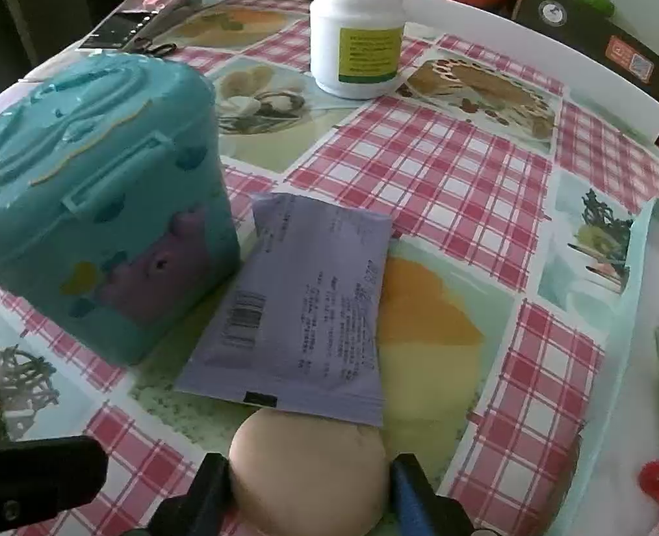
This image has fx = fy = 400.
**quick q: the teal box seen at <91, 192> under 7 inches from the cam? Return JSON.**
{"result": true}

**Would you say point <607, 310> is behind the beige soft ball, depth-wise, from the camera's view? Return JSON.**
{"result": true}

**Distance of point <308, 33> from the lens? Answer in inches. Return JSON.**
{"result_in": 12.9}

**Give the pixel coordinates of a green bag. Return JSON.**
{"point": null}

